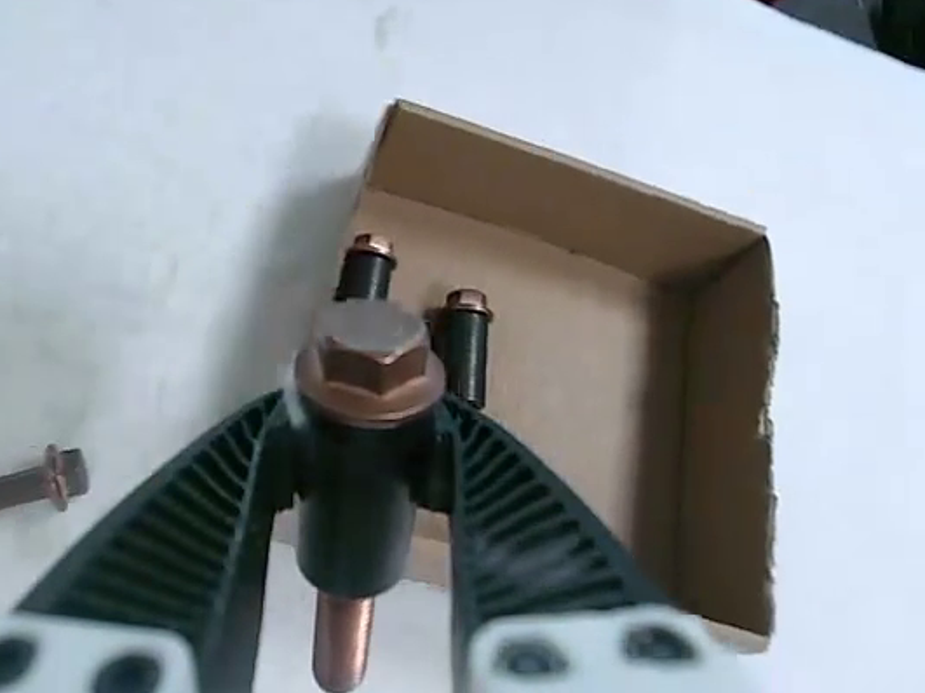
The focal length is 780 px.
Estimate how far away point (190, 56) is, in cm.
32.1
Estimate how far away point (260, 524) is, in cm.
10.5
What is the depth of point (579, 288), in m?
0.32
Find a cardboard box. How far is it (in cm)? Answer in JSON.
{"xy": [627, 289], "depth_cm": 32.2}
